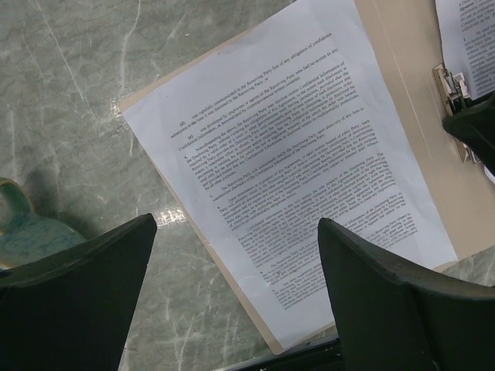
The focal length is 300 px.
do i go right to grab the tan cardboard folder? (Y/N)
Y

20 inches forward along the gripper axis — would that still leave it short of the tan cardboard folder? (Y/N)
N

